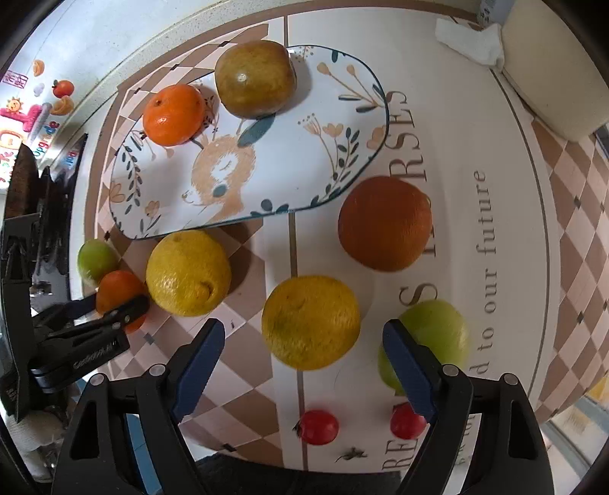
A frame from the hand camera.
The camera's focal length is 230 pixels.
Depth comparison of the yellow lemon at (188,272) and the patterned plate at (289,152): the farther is the patterned plate.
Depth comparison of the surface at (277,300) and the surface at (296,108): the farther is the surface at (296,108).
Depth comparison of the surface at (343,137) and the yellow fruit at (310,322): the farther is the surface at (343,137).
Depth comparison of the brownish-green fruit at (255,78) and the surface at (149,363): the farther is the surface at (149,363).
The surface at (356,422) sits 15.5 cm from the camera.
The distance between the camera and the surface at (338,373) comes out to 16.0 cm.
